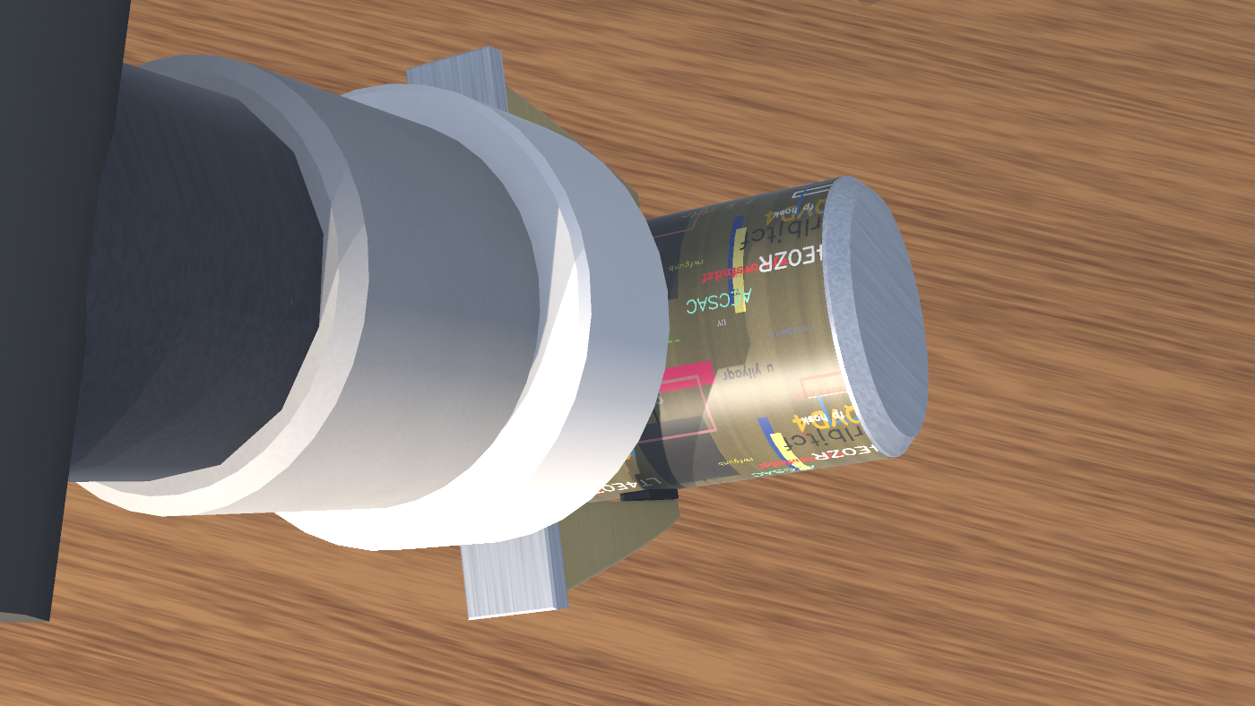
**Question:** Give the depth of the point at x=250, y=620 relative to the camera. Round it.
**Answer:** 22 inches

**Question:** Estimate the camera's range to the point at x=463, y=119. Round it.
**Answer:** 12 inches

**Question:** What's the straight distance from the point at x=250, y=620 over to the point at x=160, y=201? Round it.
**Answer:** 15 inches

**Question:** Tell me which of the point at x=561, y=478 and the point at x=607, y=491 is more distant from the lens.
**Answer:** the point at x=607, y=491

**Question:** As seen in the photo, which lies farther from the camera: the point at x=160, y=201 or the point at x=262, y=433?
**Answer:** the point at x=262, y=433

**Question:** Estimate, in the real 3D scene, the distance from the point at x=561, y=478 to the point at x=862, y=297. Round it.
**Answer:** 4 inches

